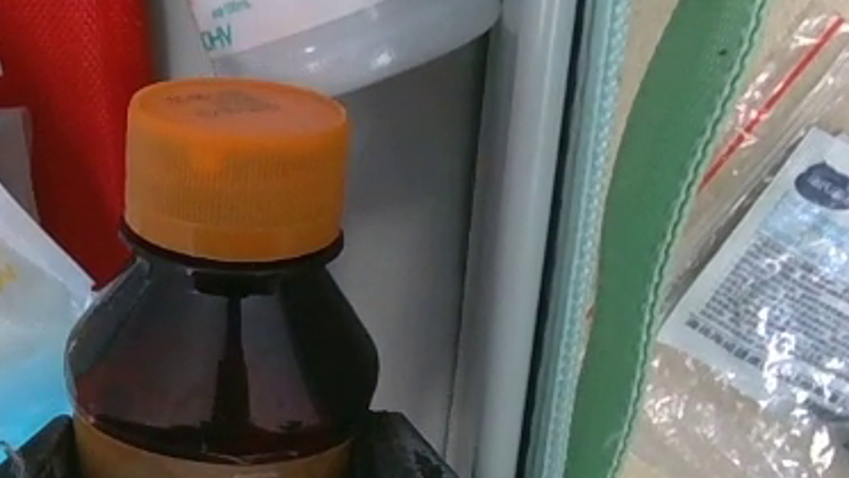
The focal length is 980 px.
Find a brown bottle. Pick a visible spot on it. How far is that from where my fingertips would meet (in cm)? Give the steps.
Where the fingertips would meet: pixel (236, 439), depth ≈ 14.8 cm
Brown bottle: pixel (221, 365), depth ≈ 12.1 cm
Forward = object depth - fingertip depth = 12.1 - 14.8 = -2.7 cm
Right of the fingertips ≈ 0.0 cm
Down from the fingertips ≈ -1.4 cm
Distance = √(forward² + right² + down²) = √((-2.7)² + 0.0² + (-1.4)²) = 3.0 cm
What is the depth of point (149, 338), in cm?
12.3
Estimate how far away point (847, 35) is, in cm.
17.0
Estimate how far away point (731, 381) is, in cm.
19.2
